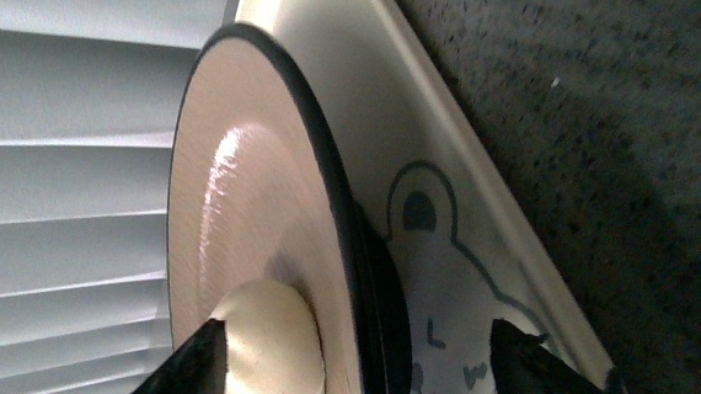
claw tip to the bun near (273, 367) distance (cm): 6
